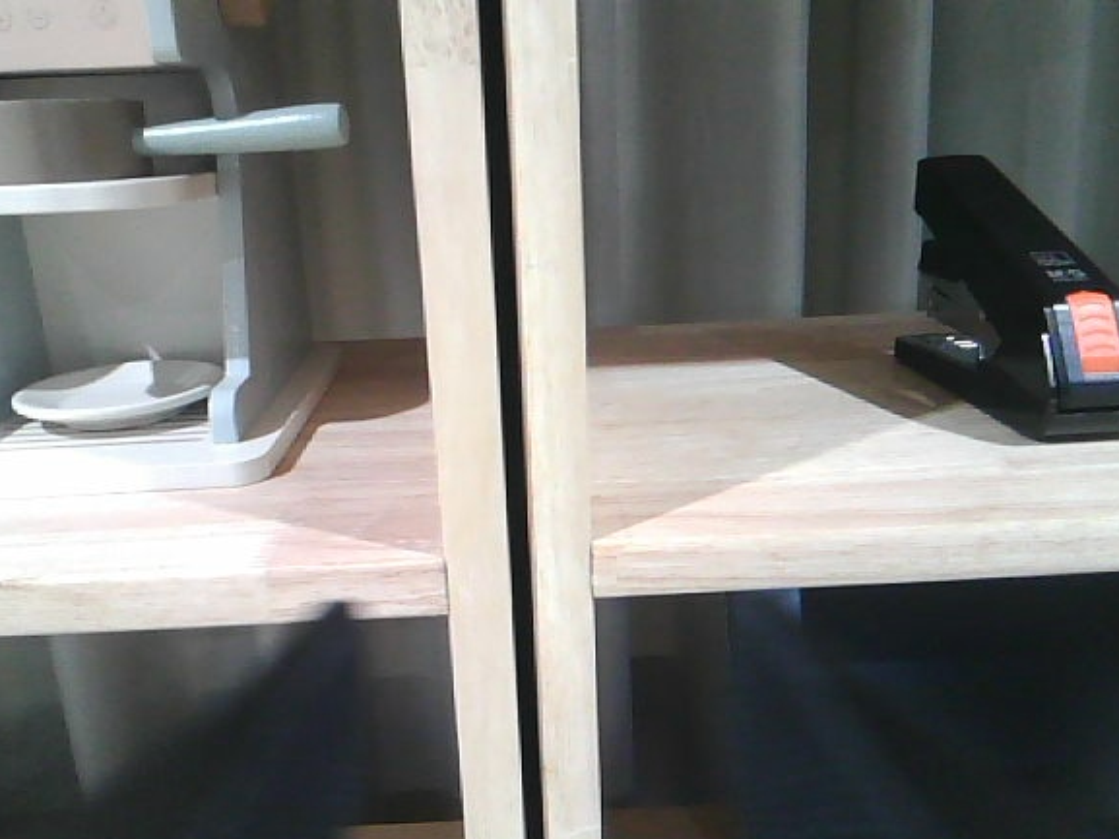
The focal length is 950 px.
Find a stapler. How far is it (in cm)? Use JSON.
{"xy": [1030, 322], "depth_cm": 33.8}
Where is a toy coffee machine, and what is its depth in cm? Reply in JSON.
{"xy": [125, 235], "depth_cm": 42.2}
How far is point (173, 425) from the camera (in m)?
0.384
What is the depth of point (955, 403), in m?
0.375
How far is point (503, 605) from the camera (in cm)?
26.8
